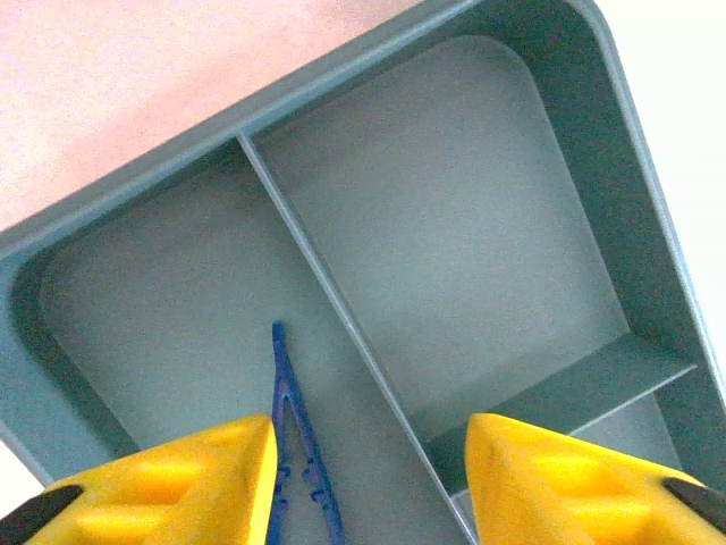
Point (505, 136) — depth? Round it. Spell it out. twelve centimetres
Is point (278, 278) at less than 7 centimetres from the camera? no
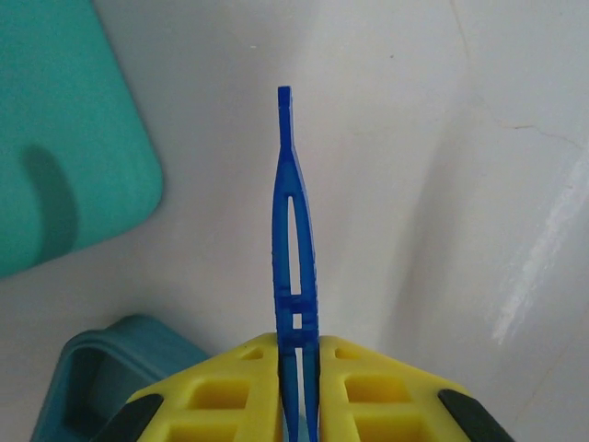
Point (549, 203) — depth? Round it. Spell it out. twelve centimetres
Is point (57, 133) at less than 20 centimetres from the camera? yes
